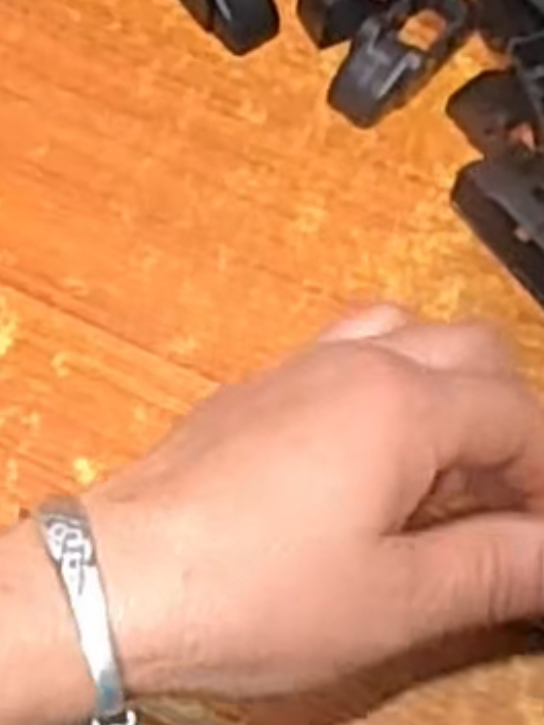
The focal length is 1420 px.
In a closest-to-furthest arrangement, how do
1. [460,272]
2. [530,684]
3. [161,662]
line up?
[161,662] → [530,684] → [460,272]

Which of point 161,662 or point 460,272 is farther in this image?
point 460,272

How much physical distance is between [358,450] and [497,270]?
0.13 m

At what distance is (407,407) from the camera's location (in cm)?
31.3

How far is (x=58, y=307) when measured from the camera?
40.1 centimetres

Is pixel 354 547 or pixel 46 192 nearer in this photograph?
pixel 354 547

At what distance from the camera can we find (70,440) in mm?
382

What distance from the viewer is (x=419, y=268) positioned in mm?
415

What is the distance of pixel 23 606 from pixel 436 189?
0.20m

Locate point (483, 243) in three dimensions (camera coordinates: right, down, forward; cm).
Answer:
(6.2, -3.5, 41.9)

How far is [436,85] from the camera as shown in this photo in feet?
1.44

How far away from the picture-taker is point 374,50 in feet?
1.41

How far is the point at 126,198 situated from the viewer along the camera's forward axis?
41.8cm

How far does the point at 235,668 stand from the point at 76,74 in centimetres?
21.6

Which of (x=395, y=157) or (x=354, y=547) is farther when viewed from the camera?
(x=395, y=157)

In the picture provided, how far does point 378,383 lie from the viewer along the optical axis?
31.5 cm

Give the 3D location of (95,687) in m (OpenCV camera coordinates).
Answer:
(-0.035, 0.064, 0.280)

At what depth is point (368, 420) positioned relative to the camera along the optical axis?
1.009ft

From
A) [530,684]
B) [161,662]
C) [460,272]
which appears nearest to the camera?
[161,662]

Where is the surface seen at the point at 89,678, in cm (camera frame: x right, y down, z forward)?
(-3.6, 6.3, 28.0)

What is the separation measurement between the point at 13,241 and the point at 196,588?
15.8 centimetres

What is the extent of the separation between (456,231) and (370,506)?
0.466 feet

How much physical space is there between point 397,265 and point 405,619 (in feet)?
0.45
